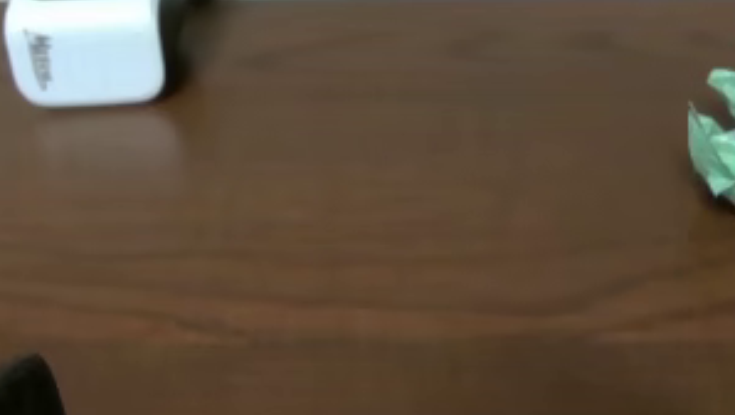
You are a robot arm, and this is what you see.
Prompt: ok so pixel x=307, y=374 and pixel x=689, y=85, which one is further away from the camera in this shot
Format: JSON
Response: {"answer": "pixel x=689, y=85"}

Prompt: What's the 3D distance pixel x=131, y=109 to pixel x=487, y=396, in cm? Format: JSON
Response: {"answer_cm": 29.0}

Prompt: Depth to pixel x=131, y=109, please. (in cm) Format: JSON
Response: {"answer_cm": 48.7}

